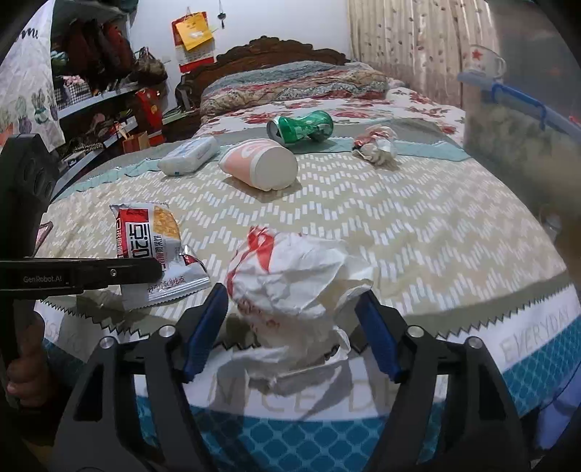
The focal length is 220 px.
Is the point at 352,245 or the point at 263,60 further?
the point at 263,60

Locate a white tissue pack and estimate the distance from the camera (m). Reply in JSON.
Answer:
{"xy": [189, 154], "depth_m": 0.295}

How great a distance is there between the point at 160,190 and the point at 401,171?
34.3 cm

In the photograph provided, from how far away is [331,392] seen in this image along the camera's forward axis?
9.7 cm

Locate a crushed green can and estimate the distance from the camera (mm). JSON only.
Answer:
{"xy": [301, 127], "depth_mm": 318}

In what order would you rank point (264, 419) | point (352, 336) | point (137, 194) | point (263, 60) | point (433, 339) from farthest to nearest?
point (263, 60)
point (137, 194)
point (352, 336)
point (264, 419)
point (433, 339)

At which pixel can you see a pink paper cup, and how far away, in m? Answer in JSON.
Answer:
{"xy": [260, 165], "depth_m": 0.225}

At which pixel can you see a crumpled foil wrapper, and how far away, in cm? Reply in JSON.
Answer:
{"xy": [376, 145], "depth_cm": 27.2}

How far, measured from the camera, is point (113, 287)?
15.5 cm

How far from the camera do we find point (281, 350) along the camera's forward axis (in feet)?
0.332

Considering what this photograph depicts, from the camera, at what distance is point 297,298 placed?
3.55 inches

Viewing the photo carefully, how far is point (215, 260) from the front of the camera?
176 mm

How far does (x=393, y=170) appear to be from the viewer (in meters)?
0.273

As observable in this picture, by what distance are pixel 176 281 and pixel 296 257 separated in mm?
103

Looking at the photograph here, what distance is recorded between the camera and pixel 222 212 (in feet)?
0.739

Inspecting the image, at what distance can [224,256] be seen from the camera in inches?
7.00

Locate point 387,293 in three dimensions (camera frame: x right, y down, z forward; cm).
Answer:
(6.7, 4.1, 13.9)

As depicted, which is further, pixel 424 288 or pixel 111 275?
pixel 424 288

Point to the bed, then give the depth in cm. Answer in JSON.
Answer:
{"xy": [399, 225], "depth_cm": 18.7}

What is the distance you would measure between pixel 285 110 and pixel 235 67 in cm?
133.9

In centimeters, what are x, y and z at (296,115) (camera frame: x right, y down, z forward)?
(2.6, -53.5, 91.7)

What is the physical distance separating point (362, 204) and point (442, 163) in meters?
0.217
